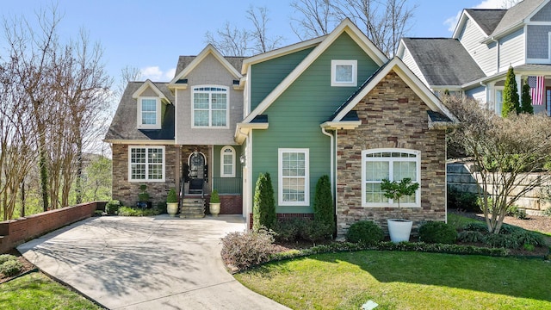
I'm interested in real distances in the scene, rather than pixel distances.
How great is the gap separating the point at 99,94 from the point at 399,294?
56.6 feet

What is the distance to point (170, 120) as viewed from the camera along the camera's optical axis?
60.1ft

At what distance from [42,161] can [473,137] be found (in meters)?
16.0

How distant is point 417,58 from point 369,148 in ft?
52.9

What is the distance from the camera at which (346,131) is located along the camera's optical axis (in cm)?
1045

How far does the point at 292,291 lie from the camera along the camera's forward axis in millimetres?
6805

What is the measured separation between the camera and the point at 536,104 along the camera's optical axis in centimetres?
1891

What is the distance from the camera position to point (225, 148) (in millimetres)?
17562

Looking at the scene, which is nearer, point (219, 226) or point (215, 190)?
point (219, 226)

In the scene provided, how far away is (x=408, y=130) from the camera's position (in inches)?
414

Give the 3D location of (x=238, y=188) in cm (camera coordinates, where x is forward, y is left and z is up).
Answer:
(1739, 185, -164)

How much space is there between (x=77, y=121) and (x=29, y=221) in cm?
730

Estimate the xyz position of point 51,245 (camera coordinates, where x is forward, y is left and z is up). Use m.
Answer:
(9.95, 6.35, -2.57)

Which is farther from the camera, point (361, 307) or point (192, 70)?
point (192, 70)

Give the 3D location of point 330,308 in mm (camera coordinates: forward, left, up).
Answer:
(6184, -962, -2703)

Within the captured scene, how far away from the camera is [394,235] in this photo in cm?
977

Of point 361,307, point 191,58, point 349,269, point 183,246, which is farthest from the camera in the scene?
point 191,58

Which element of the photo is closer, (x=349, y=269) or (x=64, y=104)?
(x=349, y=269)

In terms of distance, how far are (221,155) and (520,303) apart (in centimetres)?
1355

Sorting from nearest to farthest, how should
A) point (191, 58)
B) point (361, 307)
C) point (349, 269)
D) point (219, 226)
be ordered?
point (361, 307)
point (349, 269)
point (219, 226)
point (191, 58)

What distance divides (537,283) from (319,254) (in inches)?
179

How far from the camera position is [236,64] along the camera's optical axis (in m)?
18.2

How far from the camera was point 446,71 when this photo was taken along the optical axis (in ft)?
74.5
